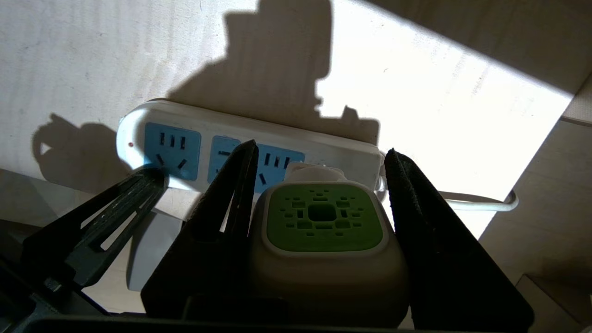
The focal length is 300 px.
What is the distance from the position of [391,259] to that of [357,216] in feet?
0.054

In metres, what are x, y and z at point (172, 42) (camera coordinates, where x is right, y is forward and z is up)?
(-0.080, 0.191, 0.080)

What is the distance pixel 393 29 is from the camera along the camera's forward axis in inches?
7.68

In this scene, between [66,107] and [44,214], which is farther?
[44,214]

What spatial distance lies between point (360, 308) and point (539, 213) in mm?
1477

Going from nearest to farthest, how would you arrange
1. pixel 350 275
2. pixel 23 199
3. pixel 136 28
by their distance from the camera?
pixel 350 275
pixel 136 28
pixel 23 199

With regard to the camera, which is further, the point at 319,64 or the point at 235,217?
the point at 319,64

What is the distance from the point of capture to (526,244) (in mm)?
1226

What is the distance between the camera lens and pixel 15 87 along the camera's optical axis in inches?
7.69

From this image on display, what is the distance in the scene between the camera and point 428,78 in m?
0.207

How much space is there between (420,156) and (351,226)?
0.161m

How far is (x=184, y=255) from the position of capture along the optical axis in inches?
2.91

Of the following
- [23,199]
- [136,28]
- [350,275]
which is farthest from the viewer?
[23,199]

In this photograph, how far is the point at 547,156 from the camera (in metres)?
1.110

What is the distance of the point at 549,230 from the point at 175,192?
151.6 cm

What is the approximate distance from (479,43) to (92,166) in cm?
28.9

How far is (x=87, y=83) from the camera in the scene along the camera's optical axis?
0.197 meters

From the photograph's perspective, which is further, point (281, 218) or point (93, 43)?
point (93, 43)

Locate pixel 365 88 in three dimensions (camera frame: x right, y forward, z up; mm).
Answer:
(47, 206, 55)

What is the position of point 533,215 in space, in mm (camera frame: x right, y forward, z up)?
(958, 1185, -198)

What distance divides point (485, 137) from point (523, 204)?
1.211 m

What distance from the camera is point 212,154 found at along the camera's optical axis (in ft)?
0.615

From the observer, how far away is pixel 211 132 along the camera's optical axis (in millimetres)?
183
